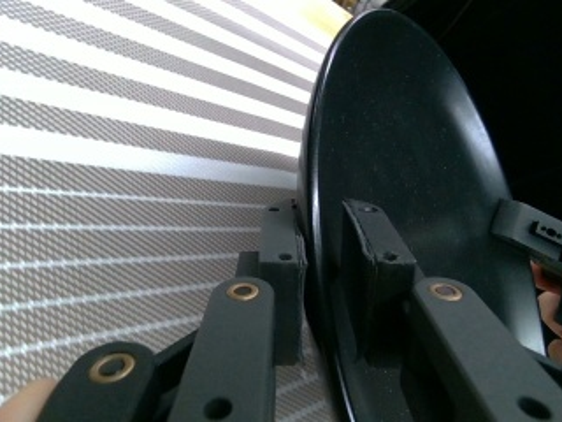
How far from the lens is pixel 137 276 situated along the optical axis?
145mm

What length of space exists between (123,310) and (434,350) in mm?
114

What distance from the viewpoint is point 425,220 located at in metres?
0.206

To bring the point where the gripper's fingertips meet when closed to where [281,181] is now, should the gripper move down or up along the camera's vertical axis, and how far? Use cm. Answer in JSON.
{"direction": "up", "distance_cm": 2.4}

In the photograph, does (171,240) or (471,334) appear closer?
(471,334)

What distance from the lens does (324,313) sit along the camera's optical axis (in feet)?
0.272

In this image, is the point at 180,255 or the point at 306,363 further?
the point at 306,363

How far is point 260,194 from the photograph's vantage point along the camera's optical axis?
0.673 feet

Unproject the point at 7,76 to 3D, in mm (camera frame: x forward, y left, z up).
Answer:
(135, 97, 48)

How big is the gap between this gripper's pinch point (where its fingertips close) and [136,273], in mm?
75

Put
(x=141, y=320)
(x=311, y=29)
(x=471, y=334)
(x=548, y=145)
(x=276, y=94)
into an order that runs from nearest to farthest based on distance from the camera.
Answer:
(x=471, y=334), (x=141, y=320), (x=276, y=94), (x=311, y=29), (x=548, y=145)

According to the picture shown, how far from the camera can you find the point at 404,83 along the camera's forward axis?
0.205 meters

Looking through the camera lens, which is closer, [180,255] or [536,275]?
[180,255]

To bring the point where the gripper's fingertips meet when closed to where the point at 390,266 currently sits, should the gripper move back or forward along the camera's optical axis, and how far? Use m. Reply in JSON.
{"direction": "back", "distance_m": 0.039}

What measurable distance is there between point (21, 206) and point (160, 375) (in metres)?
0.097

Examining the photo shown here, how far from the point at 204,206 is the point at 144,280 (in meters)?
0.045

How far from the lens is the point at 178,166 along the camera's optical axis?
6.84 inches

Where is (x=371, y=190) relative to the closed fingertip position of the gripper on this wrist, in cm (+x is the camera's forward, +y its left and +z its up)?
(6.8, -3.2, 1.7)

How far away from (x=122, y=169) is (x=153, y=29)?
81 millimetres

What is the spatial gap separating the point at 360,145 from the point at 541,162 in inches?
43.76

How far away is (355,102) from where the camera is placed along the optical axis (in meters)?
0.184

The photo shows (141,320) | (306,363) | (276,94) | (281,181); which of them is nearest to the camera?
(141,320)

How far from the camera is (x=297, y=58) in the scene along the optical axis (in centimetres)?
27.7

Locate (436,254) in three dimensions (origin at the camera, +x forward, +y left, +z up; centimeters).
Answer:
(20.4, -8.4, -2.3)

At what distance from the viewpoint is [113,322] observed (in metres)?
0.134

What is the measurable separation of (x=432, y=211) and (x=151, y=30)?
174 mm

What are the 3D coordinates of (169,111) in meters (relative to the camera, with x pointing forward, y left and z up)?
(0.180, 0.053, 0.047)
